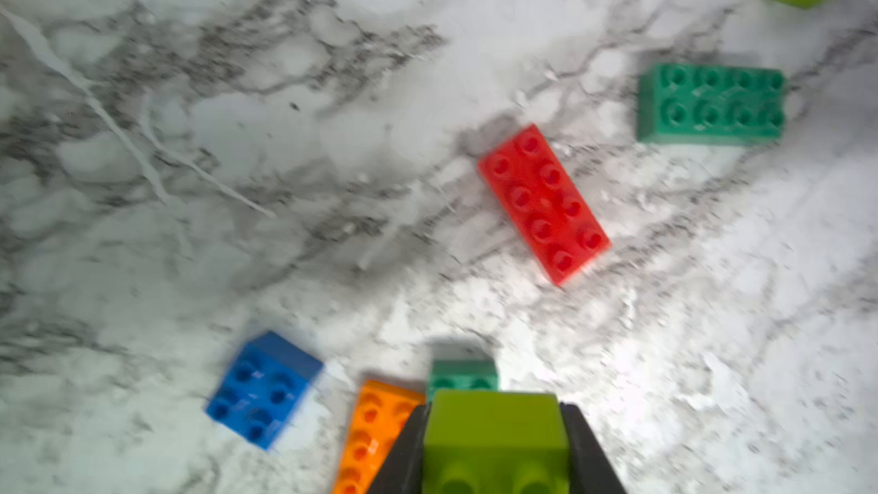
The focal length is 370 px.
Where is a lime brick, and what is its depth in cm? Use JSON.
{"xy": [497, 441], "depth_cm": 7.1}
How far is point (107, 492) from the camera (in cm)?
15.9
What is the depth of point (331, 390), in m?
0.167
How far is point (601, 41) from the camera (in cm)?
17.8
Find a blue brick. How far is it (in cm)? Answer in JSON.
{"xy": [274, 370], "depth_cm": 14.9}
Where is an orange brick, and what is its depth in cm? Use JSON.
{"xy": [387, 404], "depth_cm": 16.1}
